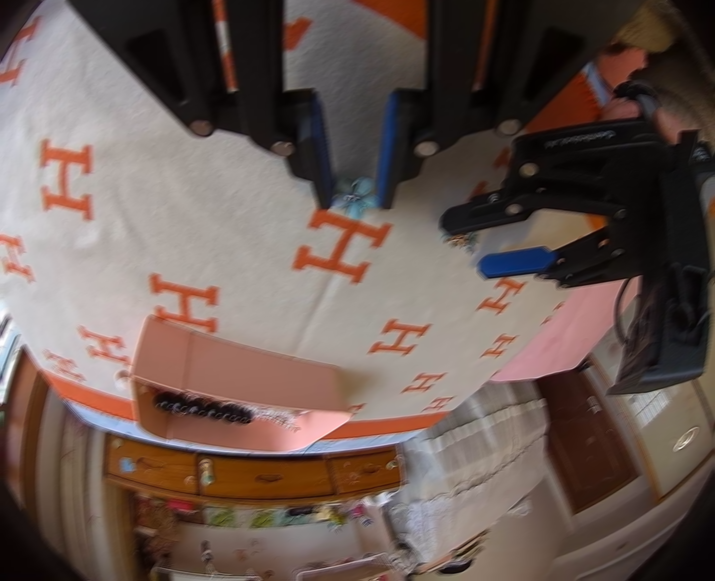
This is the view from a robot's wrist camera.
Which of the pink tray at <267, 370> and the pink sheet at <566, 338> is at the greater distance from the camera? pink sheet
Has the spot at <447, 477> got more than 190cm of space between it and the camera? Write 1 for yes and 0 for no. 0
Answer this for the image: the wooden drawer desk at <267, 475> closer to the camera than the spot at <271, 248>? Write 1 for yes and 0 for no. 0
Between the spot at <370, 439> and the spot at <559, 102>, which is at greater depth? spot at <370, 439>
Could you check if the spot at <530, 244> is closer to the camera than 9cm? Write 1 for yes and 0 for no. 0
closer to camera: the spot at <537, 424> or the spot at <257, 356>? spot at <257, 356>
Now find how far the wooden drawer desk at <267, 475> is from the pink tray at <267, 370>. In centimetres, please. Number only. 87.3
